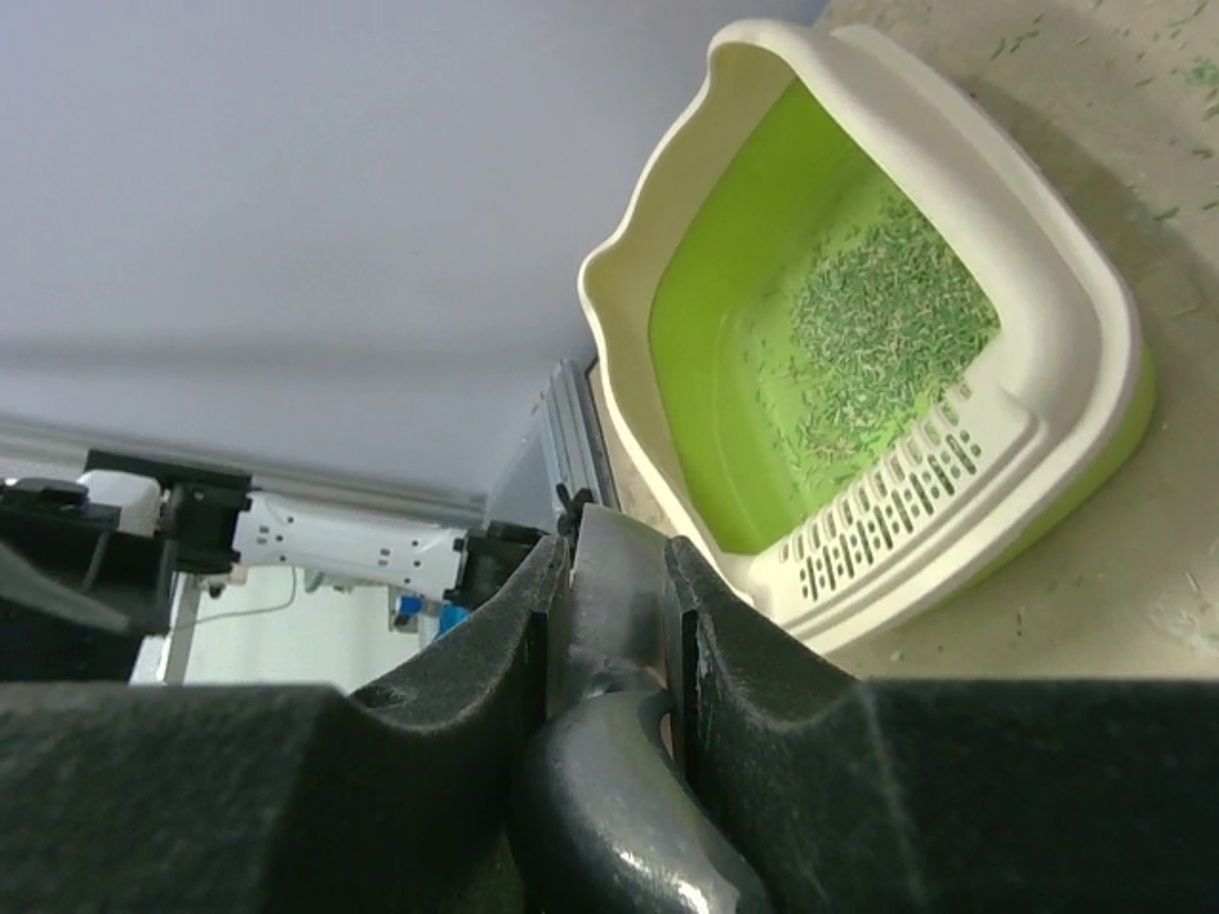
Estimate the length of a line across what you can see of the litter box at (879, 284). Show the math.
Actual span ≈ 26.9 cm
Edges: (645, 480), (1028, 161)
Apparent span = sqrt((1028 - 645)^2 + (480 - 161)^2) = 498 px
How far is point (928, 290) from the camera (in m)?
0.468
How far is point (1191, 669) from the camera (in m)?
0.317
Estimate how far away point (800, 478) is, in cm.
54.2
